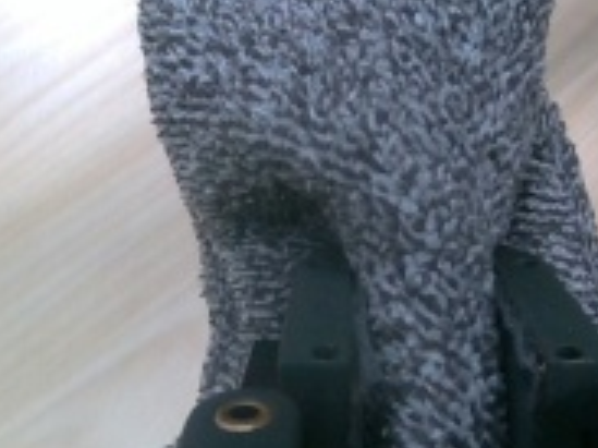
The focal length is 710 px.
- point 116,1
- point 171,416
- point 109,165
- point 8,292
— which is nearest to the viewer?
point 171,416

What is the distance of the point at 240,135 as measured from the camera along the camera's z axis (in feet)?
0.282

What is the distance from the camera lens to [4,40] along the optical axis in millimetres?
290

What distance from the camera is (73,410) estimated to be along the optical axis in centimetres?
21.3

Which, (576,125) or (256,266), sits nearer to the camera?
(256,266)

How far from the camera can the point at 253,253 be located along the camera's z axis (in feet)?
0.316

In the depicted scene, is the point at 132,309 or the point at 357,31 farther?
the point at 132,309

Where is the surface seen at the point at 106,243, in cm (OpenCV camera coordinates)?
(-6.4, 0.7, 24.2)

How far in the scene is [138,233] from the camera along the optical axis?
0.244m

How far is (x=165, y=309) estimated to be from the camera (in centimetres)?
23.0

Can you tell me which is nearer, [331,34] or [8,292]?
[331,34]

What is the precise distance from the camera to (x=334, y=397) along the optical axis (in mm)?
68

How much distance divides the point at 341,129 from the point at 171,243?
169 millimetres

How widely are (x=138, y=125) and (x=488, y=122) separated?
0.202 metres

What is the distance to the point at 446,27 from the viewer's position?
86 mm

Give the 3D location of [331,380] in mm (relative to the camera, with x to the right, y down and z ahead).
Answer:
(3, 15, 68)

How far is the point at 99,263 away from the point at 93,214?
0.77 inches

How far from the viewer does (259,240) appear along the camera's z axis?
9.6 centimetres

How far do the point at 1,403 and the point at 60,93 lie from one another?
0.392 feet

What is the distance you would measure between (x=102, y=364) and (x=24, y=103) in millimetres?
111

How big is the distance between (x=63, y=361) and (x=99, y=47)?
5.13 inches

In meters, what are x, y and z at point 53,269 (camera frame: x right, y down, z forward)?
(-0.080, 0.015, 0.237)

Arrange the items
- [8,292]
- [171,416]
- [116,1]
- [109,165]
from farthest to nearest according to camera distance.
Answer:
[116,1]
[109,165]
[8,292]
[171,416]
